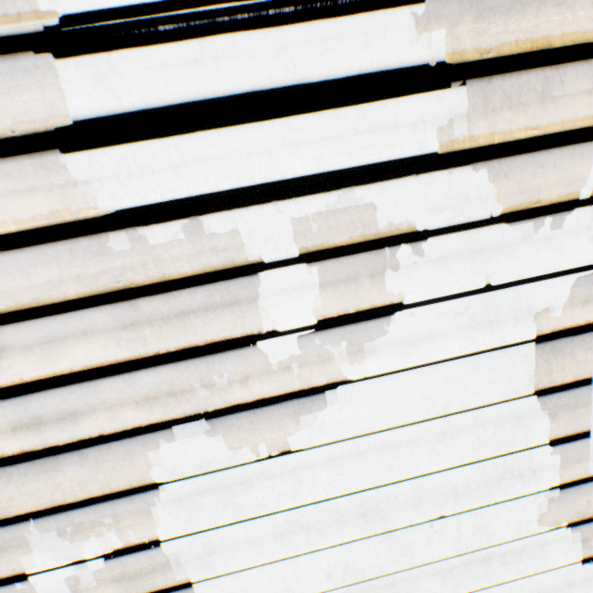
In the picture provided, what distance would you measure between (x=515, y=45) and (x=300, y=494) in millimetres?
1661

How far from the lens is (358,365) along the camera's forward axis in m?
1.05

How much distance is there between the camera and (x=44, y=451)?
998 mm

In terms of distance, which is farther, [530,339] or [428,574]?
[428,574]

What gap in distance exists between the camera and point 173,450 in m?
1.05

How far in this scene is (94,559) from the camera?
1.10m

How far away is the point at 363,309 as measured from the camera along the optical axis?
1.01 metres

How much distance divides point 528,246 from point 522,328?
0.30 meters

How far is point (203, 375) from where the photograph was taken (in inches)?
39.4

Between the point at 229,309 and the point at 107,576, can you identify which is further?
the point at 107,576

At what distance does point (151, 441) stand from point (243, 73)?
120cm

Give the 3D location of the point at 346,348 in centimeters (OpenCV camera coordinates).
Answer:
(17, 18, 104)

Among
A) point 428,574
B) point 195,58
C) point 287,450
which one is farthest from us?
point 428,574

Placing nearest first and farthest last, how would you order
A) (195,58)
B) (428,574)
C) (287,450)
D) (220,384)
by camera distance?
(195,58) → (220,384) → (287,450) → (428,574)

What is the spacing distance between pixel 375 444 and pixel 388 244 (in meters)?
0.75

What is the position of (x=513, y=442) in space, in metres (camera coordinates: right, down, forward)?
(0.88, 0.59, 1.20)

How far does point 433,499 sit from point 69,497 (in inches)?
54.0

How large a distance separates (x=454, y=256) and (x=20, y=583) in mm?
1960

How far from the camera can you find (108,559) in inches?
43.7

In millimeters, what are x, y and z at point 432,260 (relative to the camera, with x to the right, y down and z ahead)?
(458, -120, 1001)

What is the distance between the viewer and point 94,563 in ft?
3.64

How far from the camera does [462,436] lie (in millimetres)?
1164
